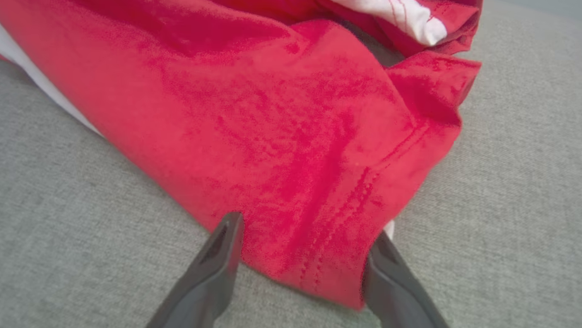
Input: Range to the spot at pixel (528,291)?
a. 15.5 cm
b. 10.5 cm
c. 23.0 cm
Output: b
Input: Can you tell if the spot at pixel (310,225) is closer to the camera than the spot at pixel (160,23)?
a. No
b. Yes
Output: b
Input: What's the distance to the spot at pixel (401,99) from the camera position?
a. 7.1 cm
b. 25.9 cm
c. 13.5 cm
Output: c
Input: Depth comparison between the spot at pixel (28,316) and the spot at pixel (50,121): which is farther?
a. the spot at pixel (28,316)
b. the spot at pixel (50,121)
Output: b
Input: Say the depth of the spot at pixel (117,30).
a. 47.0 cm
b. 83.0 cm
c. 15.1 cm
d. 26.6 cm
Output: c
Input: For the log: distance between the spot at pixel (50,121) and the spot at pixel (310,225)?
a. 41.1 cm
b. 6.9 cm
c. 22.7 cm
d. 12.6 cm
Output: d
